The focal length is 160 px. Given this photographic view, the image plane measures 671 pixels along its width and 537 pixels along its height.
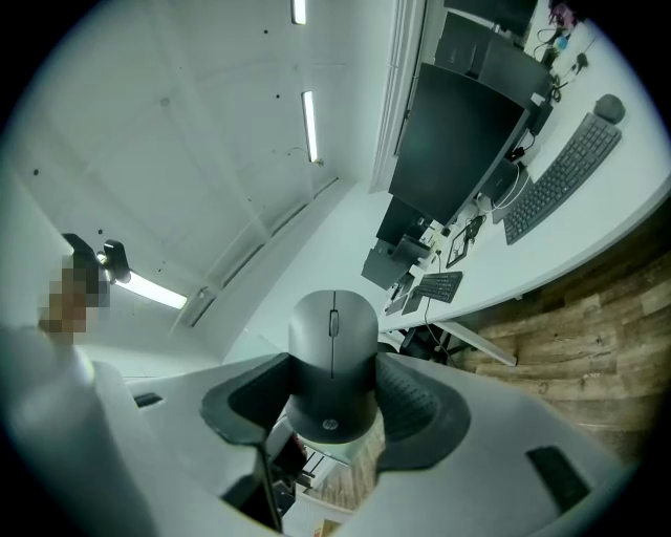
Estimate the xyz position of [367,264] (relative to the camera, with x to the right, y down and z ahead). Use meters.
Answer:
(0.284, -0.070, 1.391)

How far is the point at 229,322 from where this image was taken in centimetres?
250.3

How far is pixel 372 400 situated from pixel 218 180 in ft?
9.359

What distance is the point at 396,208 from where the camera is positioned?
1.208 metres

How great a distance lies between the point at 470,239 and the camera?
57.7 centimetres

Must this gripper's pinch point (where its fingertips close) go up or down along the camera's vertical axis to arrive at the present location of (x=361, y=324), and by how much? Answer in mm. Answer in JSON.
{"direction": "up", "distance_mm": 18}

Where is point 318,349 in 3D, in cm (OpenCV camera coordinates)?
(-1.1, 5.0, 9.6)

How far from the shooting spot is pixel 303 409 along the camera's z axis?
0.302 ft

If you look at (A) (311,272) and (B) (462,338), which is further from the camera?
(A) (311,272)

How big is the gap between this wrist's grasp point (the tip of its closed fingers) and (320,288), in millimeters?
2568

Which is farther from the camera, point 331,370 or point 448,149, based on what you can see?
point 448,149

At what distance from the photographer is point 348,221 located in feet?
10.848

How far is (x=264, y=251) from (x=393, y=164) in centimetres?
350.7

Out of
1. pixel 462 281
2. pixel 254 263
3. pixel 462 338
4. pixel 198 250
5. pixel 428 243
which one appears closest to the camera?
pixel 462 281

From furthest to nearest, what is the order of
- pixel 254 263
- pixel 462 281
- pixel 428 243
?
pixel 254 263 > pixel 428 243 > pixel 462 281

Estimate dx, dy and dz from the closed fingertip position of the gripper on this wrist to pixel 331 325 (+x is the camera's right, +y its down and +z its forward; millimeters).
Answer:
(4, -19, -8)

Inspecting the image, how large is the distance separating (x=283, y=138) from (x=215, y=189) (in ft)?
4.991

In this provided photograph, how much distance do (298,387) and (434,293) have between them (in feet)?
2.571

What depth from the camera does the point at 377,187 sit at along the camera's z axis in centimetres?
376.0

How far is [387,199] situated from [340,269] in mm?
2218

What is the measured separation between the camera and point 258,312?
2.553m

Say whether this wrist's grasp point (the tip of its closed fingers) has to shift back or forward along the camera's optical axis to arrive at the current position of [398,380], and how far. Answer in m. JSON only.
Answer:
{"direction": "back", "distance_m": 0.033}

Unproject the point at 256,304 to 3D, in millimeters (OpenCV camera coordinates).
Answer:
(-1418, 571, 2620)

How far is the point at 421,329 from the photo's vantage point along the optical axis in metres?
1.081

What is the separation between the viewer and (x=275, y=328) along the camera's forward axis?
2401 millimetres

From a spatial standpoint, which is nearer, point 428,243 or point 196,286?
point 428,243

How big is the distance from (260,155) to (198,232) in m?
1.621
